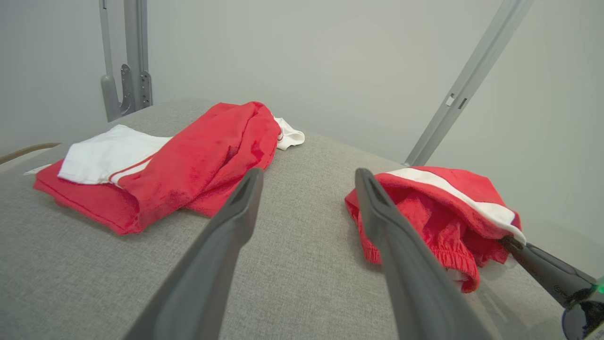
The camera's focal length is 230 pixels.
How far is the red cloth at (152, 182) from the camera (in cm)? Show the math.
Real span ~ 22.7 cm
Opposite edges: (76, 210), (277, 138)
Apparent span = sqrt((277 - 76)**2 + (210 - 138)**2) = 214 px
Depth = focal length * real span / apparent span = 230 * 22.7 / 214 = 24.4 cm
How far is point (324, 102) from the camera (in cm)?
76.5
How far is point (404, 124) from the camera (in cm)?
75.8
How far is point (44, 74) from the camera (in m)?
0.505
